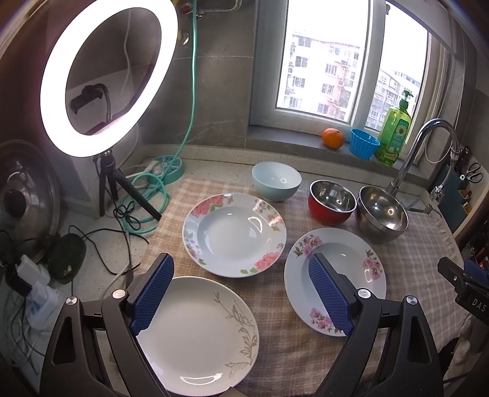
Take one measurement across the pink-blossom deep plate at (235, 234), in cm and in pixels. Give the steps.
Actual size ≈ 17.6 cm
Edges: (182, 235), (286, 235)
Apparent size = 286 - 182 = 104 px
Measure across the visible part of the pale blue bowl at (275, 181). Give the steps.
Actual size ≈ 10.7 cm
Edges: (252, 169), (296, 191)
Apparent size = sqrt((296 - 252)^2 + (191 - 169)^2) = 49 px
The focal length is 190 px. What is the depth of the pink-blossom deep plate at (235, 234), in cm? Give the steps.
Depth = focal length * actual size / apparent size = 190 * 17.6 / 104 = 32.2 cm
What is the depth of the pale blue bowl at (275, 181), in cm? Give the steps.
Depth = focal length * actual size / apparent size = 190 * 10.7 / 49 = 41.5 cm
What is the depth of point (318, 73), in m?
0.478
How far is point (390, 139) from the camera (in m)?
0.456
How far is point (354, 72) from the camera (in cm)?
44.1
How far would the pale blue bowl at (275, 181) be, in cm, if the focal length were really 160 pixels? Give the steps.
Depth = focal length * actual size / apparent size = 160 * 10.7 / 49 = 34.9 cm
